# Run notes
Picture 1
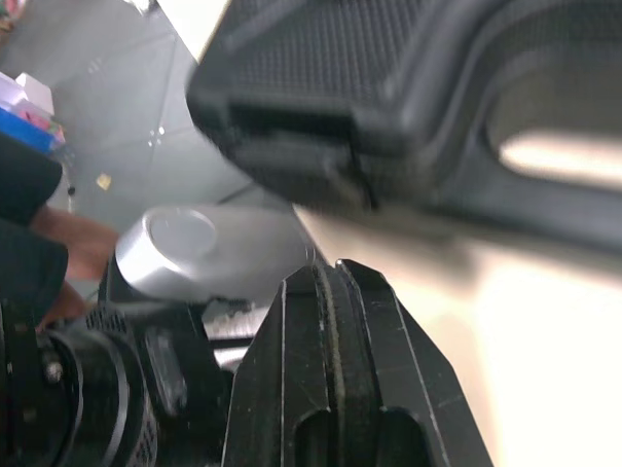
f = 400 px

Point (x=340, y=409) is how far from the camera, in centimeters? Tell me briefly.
The depth at point (x=340, y=409) is 5.7 cm.

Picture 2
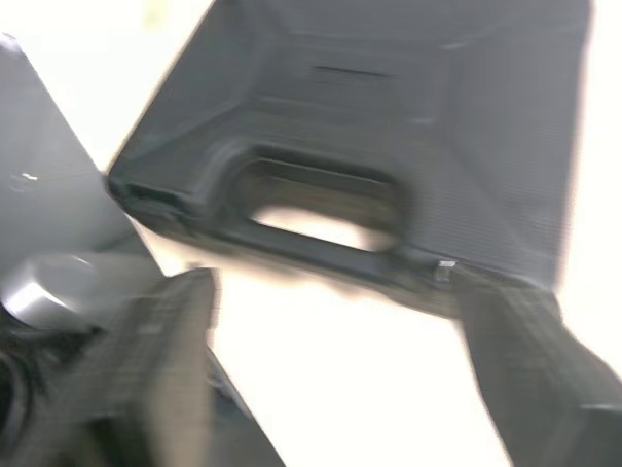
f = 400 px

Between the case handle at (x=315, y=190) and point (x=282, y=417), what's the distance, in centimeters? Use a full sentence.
The distance of the case handle at (x=315, y=190) from point (x=282, y=417) is about 12.2 cm.

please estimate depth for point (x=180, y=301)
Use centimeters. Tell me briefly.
The distance between the lens and point (x=180, y=301) is 7.6 cm.

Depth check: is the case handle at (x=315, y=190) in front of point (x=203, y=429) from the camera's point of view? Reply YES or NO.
NO

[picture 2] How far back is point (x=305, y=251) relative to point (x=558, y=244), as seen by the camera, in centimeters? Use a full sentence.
With point (x=558, y=244) set to zero depth, point (x=305, y=251) sits at 2.9 cm.

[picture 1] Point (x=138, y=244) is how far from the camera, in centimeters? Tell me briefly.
Point (x=138, y=244) appears at a camera distance of 32.2 cm.

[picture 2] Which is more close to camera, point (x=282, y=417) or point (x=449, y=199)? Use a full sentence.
When point (x=282, y=417) and point (x=449, y=199) are compared by distance to the camera, the closer is point (x=449, y=199).

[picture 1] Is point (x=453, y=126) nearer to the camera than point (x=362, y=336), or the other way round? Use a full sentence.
Of point (x=362, y=336) and point (x=453, y=126), the camera is closer to point (x=362, y=336).

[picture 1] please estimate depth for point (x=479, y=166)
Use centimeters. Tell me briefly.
Along the camera's viewing axis, point (x=479, y=166) is 9.3 cm out.

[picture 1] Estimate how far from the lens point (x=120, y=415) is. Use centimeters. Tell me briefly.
The distance from the camera to point (x=120, y=415) is 20.3 cm.

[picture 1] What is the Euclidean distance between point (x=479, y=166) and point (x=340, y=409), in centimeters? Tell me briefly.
Between point (x=479, y=166) and point (x=340, y=409), the distance is 6.4 cm.

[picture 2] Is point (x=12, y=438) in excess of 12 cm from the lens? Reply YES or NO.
YES

